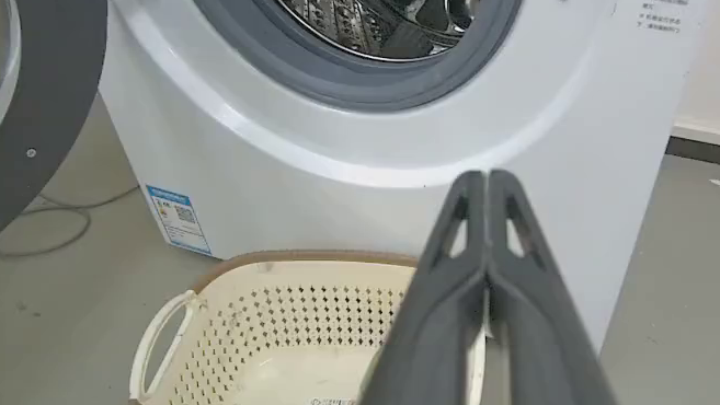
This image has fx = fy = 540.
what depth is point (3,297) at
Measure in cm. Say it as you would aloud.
Eighty-six centimetres.
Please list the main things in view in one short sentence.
The photo shows a white front-loading washing machine with its door open, a cream perforated basket, a cable on a grey floor, and a dark gripper.
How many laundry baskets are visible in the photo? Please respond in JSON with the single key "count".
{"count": 1}
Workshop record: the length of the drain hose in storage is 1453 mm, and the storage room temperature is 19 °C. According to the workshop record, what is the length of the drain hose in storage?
1453 mm
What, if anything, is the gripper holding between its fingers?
It is holding nothing.
